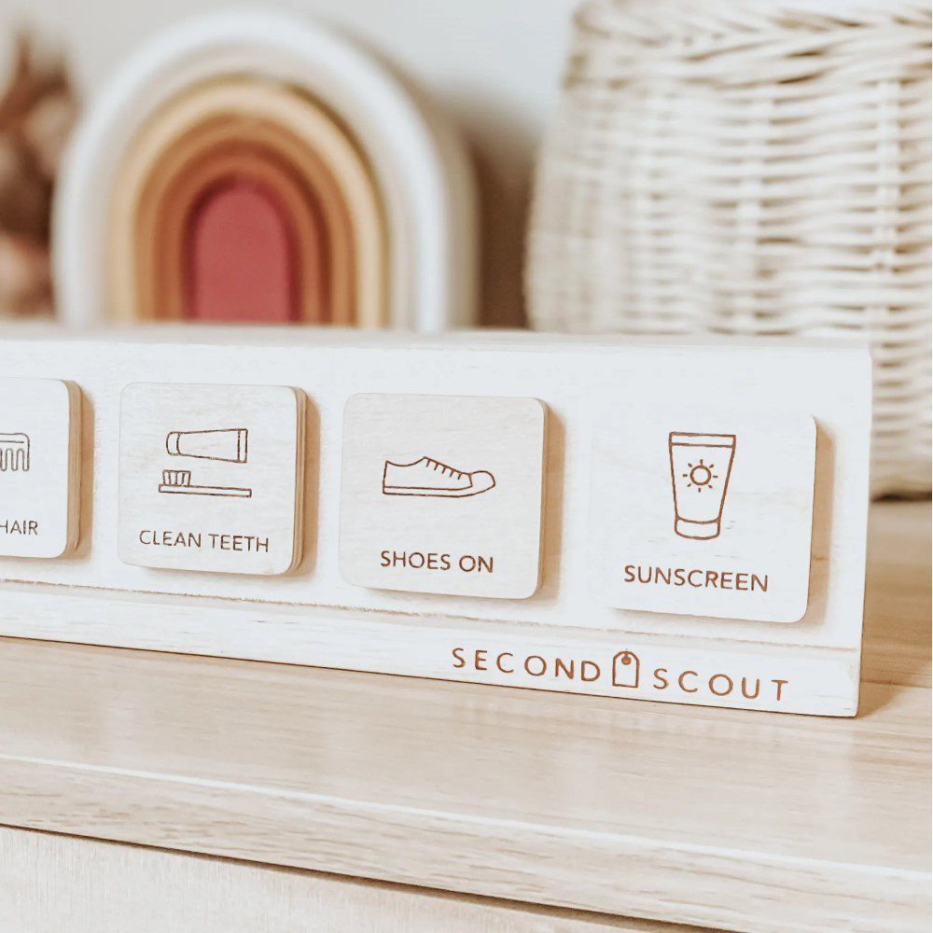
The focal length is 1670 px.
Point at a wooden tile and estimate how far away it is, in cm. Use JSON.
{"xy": [704, 511], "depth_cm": 32.8}
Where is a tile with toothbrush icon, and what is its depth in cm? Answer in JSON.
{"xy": [211, 478], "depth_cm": 34.6}
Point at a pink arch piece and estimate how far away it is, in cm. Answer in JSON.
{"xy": [241, 257], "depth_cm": 55.6}
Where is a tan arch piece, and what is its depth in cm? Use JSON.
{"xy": [293, 147], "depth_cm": 54.1}
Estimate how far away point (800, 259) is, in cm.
45.7
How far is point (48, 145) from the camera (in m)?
0.62
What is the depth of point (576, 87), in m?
0.50
